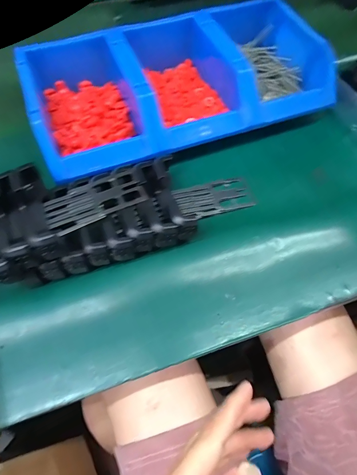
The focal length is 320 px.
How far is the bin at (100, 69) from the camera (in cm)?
38.3
